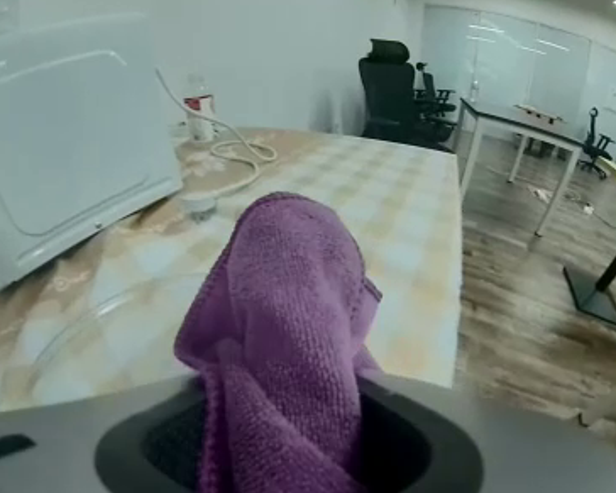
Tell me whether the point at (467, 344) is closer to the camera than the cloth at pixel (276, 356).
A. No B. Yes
A. No
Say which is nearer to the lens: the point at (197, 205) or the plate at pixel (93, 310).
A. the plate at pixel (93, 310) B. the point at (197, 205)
A. the plate at pixel (93, 310)
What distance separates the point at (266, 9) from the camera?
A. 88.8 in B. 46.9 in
B. 46.9 in
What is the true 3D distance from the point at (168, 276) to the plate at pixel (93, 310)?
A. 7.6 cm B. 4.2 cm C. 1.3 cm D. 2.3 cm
A. 7.6 cm
